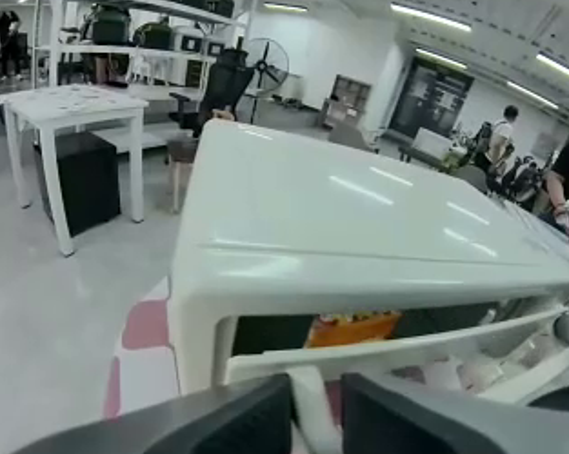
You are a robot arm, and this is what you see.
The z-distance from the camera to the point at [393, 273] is 13 cm.
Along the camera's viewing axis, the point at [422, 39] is 488 cm out.
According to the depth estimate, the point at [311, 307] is 11 cm from the camera.
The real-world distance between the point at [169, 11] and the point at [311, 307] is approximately 303 cm.
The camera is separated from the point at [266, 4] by 518 cm.
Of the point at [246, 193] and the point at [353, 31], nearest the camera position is the point at [246, 193].
